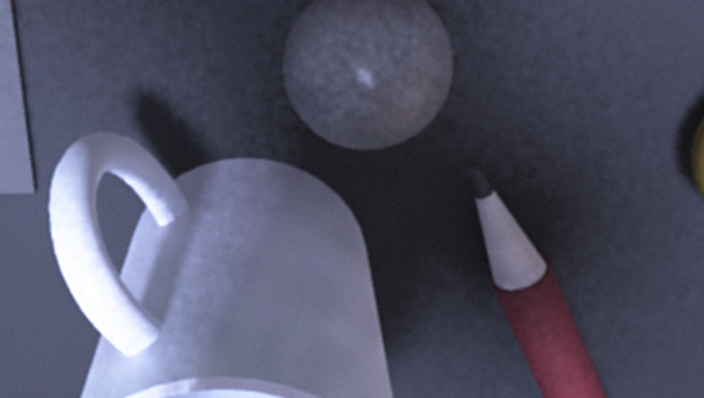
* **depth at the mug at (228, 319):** 7 in
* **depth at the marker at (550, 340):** 10 in
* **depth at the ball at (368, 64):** 8 in
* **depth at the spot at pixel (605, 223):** 11 in
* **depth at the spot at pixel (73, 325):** 11 in
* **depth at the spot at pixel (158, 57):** 9 in
